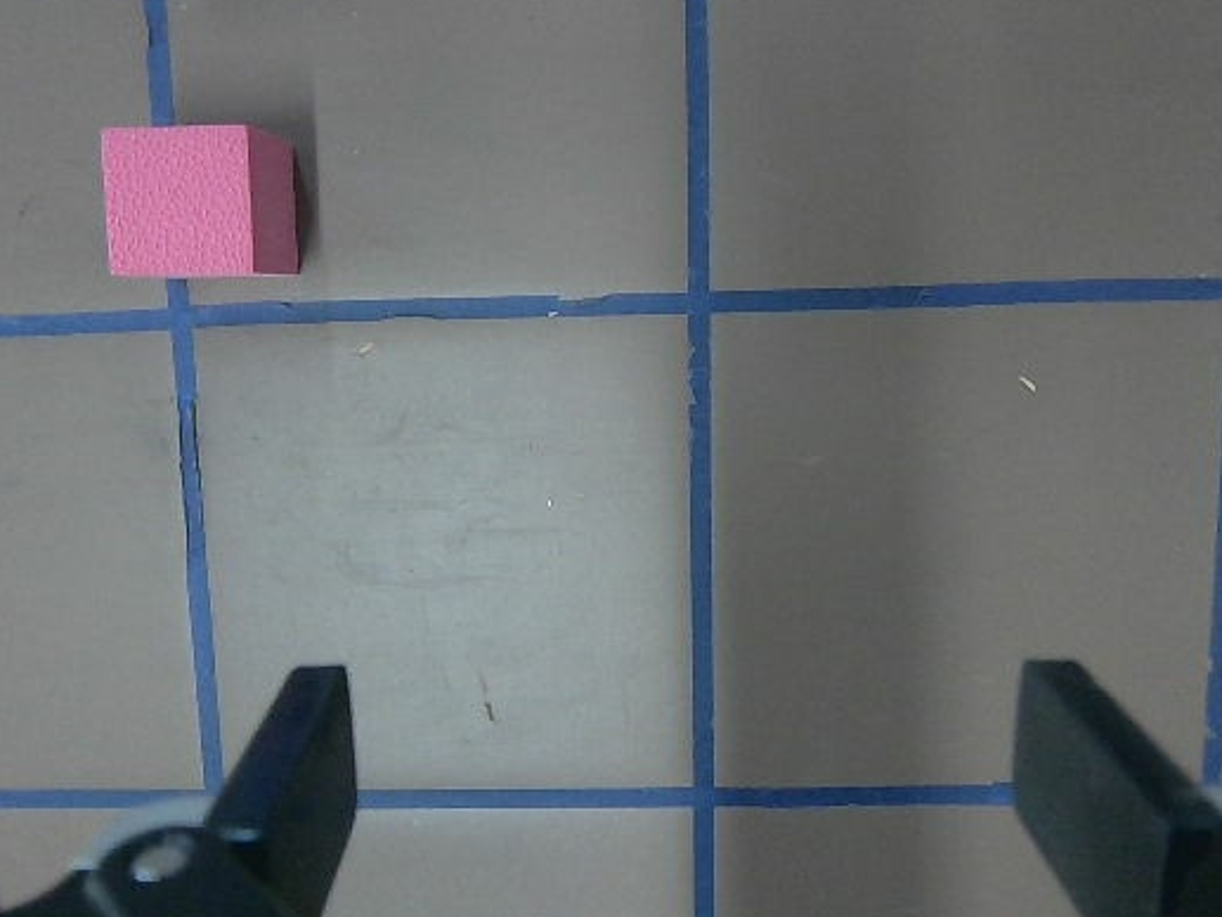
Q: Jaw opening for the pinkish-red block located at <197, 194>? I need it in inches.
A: My estimate is 3 in.
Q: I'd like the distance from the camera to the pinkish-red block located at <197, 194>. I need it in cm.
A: 44 cm from the camera.
